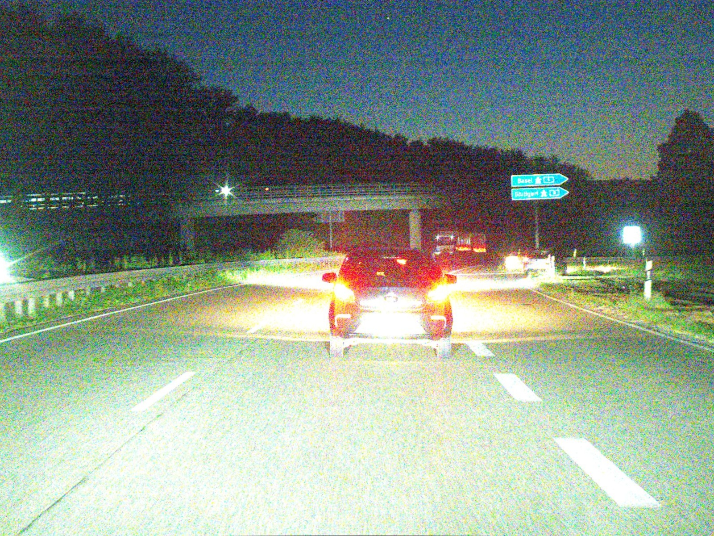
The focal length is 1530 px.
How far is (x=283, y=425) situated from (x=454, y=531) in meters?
4.75

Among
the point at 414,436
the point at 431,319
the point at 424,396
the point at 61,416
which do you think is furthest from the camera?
the point at 431,319

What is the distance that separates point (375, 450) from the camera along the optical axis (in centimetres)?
1147

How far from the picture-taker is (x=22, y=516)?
8556 millimetres

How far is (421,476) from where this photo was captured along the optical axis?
10.1m

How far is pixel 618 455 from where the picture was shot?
11239mm

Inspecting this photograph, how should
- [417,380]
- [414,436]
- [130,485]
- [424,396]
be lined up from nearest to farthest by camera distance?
1. [130,485]
2. [414,436]
3. [424,396]
4. [417,380]

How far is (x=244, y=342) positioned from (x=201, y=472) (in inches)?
513

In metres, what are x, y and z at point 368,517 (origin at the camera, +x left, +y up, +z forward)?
(-0.07, -1.39, 8.60)

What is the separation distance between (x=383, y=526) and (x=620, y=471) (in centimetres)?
270

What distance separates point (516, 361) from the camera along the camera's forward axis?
66.5ft

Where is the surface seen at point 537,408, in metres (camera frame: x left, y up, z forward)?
(-1.70, -1.32, 14.44)

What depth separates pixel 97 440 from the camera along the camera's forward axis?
11745 mm

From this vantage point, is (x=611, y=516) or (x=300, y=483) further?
(x=300, y=483)

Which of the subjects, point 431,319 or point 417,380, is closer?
point 417,380

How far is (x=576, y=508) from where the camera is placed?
29.5 ft

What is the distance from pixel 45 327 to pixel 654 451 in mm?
16918

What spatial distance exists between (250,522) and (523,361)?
39.3ft

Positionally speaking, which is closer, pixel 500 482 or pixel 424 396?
pixel 500 482

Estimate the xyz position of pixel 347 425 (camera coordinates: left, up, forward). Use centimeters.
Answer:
(8, -132, 1297)

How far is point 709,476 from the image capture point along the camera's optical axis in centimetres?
1032

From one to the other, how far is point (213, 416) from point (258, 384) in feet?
10.3

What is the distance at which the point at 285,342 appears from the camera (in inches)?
925
